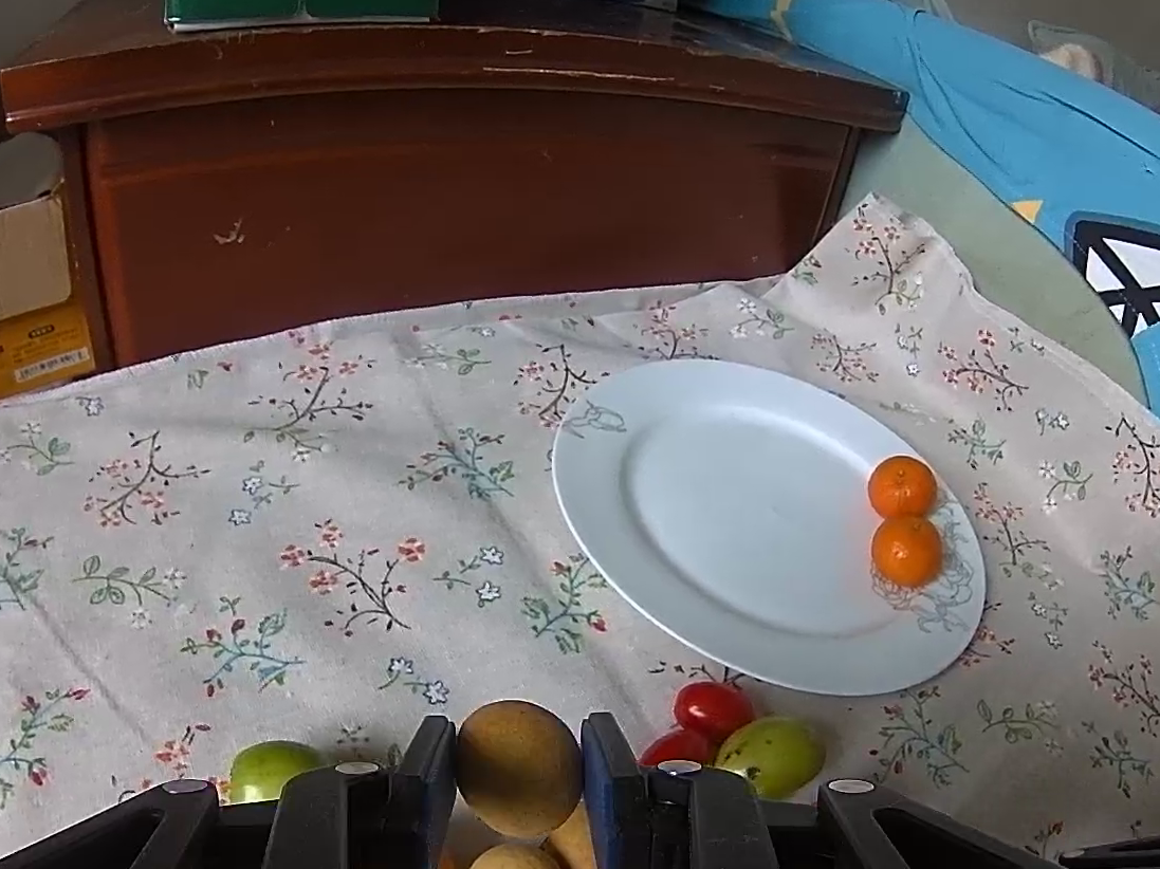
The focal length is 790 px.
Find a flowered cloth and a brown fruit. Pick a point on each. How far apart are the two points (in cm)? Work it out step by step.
Flowered cloth: pixel (121, 579), depth ≈ 27.0 cm
Brown fruit: pixel (514, 751), depth ≈ 13.8 cm
Offset across the image ≈ 15.3 cm
Depth offset = 27.0 - 13.8 = 13.2 cm
Total distance = √(offset across the image² + depth offset²) = √(15.3² + 13.2²) = 20.2 cm
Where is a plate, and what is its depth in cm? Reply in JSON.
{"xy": [709, 484], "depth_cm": 34.6}
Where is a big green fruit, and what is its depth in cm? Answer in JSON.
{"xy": [778, 756], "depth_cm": 22.9}
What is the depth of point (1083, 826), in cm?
23.9
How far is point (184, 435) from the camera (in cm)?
32.5
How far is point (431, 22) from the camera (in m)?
0.282
